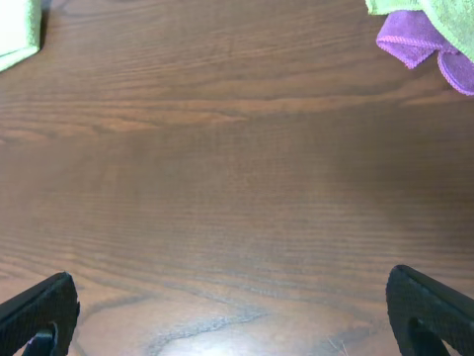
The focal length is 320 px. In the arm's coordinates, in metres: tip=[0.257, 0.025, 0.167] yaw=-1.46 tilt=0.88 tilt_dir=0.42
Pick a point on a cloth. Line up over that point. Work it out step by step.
Cloth: pixel (410, 39)
Going straight down, the gripper lands at: (305, 304)
Offset right in the picture ≈ 0.111 m
Offset up in the picture ≈ 0.211 m
Picture right, in the arm's axes = (cos(yaw), sin(yaw)) = (cos(-1.46), sin(-1.46)) = (0.111, -0.994)
Picture up, in the arm's axes = (-sin(yaw), cos(yaw)) = (0.994, 0.111)
Move = offset right * picture right + offset up * picture up = 0.111 * (0.111, -0.994) + 0.211 * (0.994, 0.111) = (0.222, -0.087) m
New position = tip + move = (0.257, 0.025) + (0.222, -0.087) = (0.479, -0.062) m
Length of the move = sqrt(0.222^2 + (-0.087)^2) = 0.238 m
Lined up to begin with (within 0.02 m)? 0.238 >= 0.02, so no
